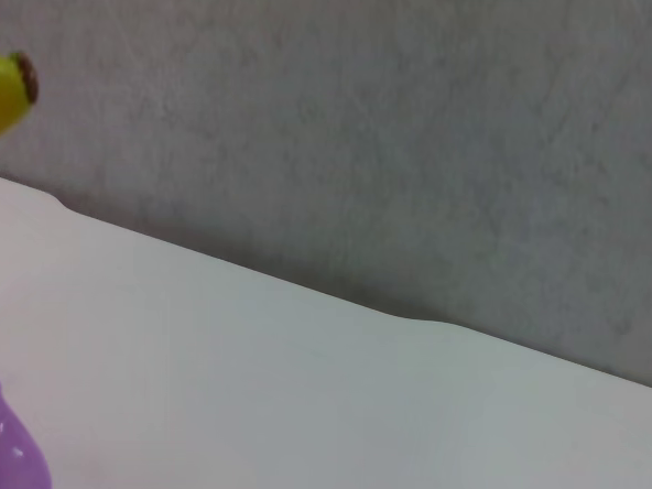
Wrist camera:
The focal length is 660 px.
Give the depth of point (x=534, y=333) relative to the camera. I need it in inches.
Roughly 21.3 in
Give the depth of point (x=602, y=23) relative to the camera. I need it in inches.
Roughly 18.2 in
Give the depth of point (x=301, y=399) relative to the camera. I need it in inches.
Roughly 16.1 in
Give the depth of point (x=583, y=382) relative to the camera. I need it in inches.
Roughly 19.8 in
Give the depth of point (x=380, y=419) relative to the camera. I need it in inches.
Roughly 16.0 in
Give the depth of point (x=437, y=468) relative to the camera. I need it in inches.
Roughly 14.6 in
